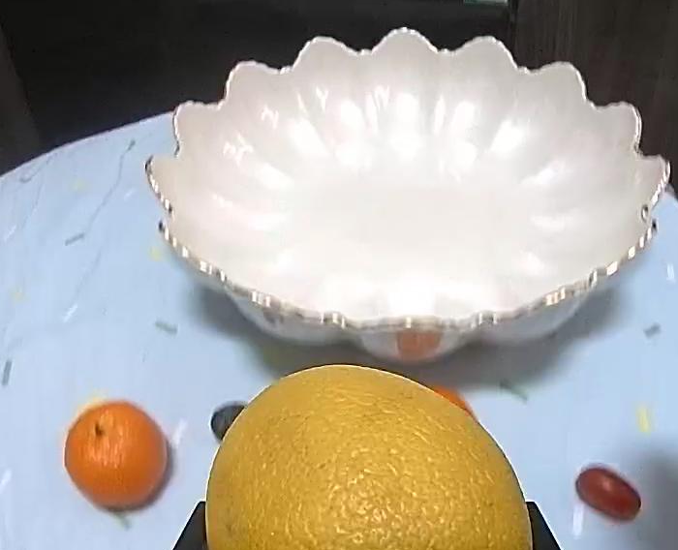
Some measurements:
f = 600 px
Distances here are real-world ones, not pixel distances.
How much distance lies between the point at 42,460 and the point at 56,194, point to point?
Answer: 23.5 centimetres.
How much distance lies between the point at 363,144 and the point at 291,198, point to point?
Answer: 6.9 centimetres.
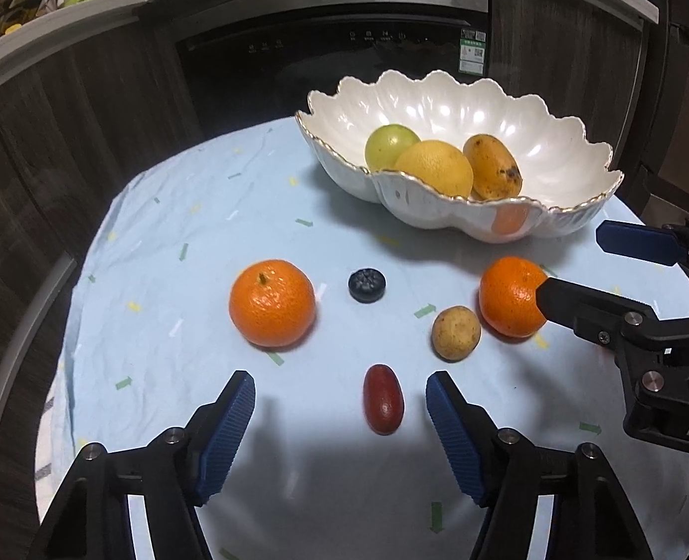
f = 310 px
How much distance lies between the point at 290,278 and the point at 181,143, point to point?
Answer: 63.6 centimetres.
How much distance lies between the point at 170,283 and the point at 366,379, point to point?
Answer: 15.6 centimetres.
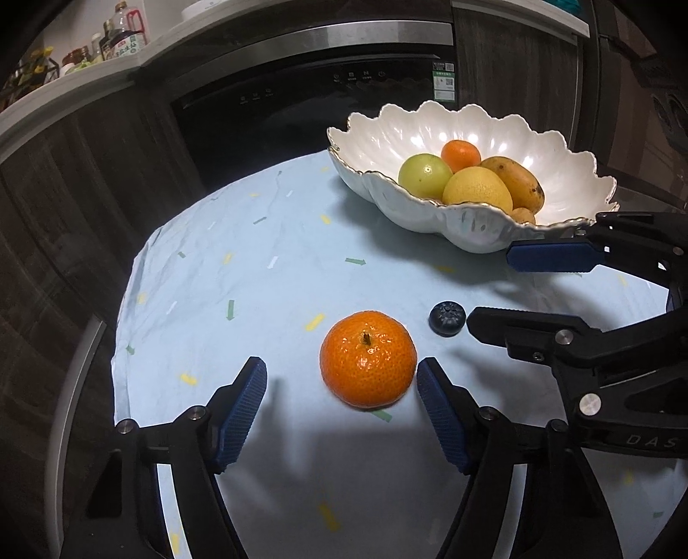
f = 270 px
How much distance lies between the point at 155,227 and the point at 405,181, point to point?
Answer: 51.2 centimetres.
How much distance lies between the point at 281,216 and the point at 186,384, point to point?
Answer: 17.6 centimetres.
